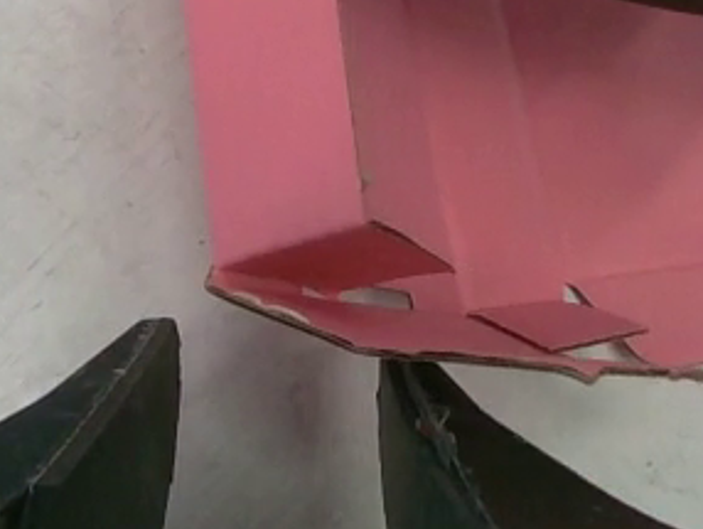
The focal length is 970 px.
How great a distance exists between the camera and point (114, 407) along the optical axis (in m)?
0.106

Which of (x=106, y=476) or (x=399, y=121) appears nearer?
(x=106, y=476)

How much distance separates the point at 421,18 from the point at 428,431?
11.8 cm

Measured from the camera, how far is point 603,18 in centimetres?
21.1

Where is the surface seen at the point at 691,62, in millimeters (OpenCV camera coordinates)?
(75, -45, 216)

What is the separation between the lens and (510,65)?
0.201 metres

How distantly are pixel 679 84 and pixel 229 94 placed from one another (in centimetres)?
12.4

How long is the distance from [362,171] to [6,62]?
8.5 centimetres

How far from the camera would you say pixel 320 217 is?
4.86 inches

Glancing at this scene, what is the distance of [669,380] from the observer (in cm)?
20.1

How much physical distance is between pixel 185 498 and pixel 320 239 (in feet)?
0.207

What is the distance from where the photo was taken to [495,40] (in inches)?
7.92

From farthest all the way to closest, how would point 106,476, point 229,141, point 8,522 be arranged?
point 229,141 > point 106,476 > point 8,522

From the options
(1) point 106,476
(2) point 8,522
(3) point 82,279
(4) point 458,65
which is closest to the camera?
(2) point 8,522

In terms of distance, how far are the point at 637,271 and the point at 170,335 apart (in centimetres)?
10.2

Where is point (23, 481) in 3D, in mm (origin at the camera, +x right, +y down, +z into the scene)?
(-29, 19, 85)

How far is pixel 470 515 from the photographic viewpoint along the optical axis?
7.9 cm

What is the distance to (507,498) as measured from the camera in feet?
0.275

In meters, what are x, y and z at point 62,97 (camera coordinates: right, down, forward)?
(-0.054, -0.031, 0.176)

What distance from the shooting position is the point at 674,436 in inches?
7.77

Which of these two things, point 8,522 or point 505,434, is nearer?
point 8,522

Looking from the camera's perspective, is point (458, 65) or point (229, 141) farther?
point (458, 65)
